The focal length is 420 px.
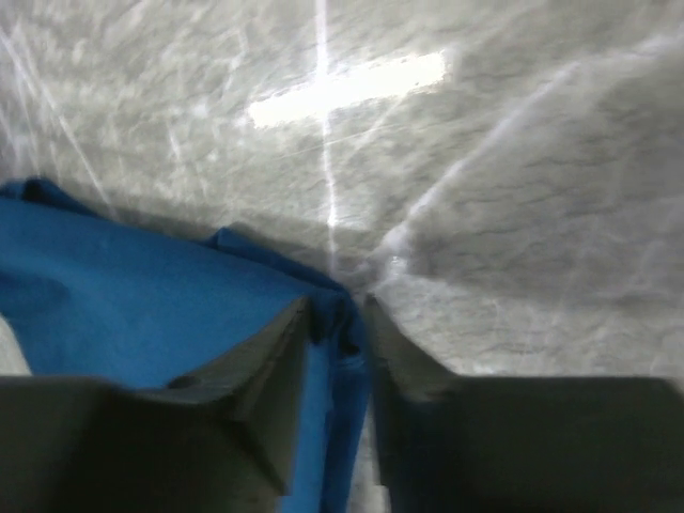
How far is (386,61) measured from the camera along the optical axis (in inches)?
5.22

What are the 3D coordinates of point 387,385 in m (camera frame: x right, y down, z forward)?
(0.007, 0.024, 0.076)

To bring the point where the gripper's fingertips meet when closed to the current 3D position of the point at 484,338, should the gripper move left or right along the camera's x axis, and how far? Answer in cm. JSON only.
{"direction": "right", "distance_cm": 5.7}

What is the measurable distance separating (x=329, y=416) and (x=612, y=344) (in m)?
0.12

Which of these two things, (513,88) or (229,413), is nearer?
(229,413)

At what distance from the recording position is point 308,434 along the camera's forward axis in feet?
0.64

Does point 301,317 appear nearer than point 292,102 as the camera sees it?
Yes

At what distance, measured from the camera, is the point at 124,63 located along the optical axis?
0.577ft

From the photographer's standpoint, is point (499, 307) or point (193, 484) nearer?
point (193, 484)

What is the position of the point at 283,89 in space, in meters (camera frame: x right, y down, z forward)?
(-0.024, -0.060, 0.151)

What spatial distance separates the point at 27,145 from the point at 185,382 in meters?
0.23

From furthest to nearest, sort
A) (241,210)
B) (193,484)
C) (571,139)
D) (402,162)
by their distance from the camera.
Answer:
(241,210) → (402,162) → (571,139) → (193,484)

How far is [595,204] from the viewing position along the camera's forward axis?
125mm

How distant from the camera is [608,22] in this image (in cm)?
10.6

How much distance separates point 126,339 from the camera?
8.88 inches

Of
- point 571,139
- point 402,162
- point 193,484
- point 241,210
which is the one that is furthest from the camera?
point 241,210

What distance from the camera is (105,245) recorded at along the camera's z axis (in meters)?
0.20

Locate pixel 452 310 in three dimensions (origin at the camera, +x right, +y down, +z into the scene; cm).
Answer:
(3.9, 2.2, 16.1)

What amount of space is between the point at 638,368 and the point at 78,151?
10.35 inches

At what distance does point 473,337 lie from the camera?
16.2 centimetres

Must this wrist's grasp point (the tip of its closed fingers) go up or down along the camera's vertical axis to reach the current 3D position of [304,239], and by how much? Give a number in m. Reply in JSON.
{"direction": "up", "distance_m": 0.024}

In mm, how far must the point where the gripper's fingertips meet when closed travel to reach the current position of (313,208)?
42

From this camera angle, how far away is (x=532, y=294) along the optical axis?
0.14m

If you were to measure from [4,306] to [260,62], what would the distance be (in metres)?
0.22

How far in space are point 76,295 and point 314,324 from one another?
0.14 m

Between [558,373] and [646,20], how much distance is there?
114mm

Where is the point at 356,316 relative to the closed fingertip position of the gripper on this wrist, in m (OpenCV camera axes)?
(0.008, 0.008, 0.027)
